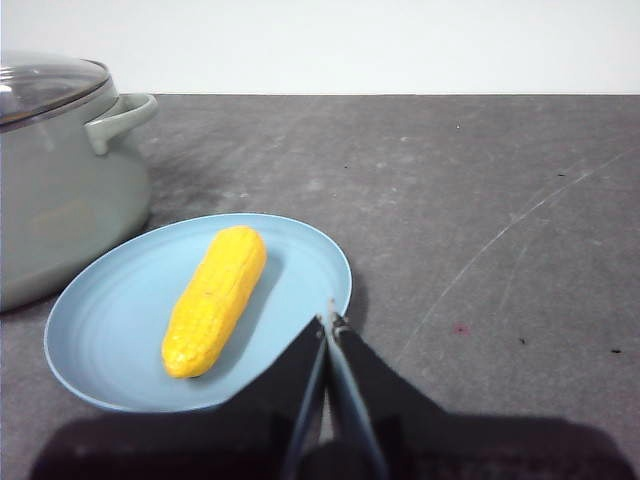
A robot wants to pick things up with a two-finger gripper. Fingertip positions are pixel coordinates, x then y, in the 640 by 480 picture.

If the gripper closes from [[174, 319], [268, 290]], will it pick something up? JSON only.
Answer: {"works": true}

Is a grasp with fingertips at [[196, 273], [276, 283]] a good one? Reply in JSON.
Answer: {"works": true}

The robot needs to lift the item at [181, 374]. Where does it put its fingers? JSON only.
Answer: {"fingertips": [[175, 298], [275, 308]]}

